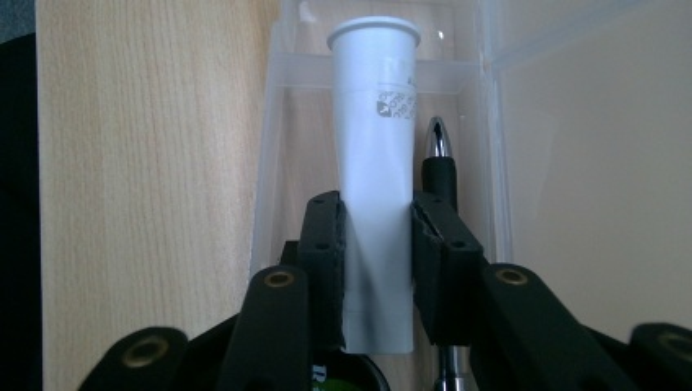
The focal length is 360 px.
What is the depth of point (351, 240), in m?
0.093
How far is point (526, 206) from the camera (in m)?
0.129
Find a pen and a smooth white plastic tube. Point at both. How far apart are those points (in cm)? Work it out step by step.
Pen: pixel (438, 171), depth ≈ 9.9 cm
Smooth white plastic tube: pixel (372, 43), depth ≈ 9.3 cm
Gap across the image ≈ 3.8 cm
Depth gap = 9.9 - 9.3 = 0.6 cm
Straight-line distance = √(gap across the image² + depth gap²) = √(3.8² + 0.6²) = 3.8 cm
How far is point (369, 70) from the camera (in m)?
0.093
